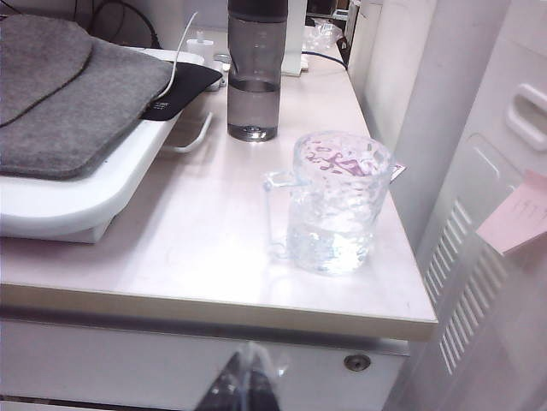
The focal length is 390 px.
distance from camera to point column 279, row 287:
12.2 inches
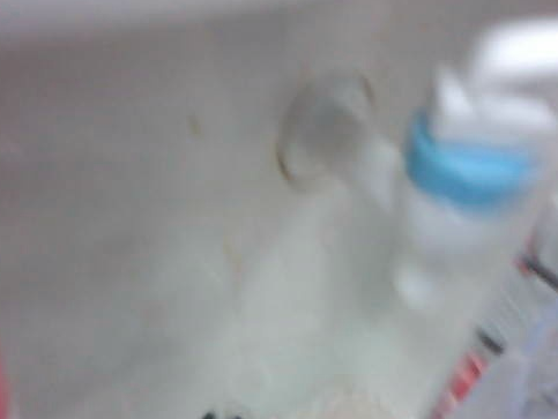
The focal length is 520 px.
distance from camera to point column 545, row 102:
3.9 inches
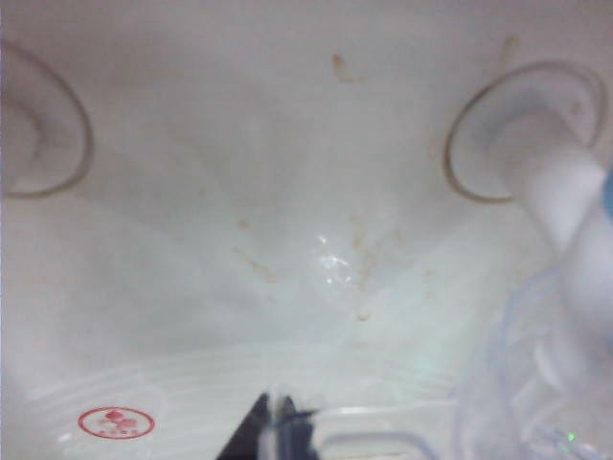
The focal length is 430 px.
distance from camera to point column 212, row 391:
5.7 inches
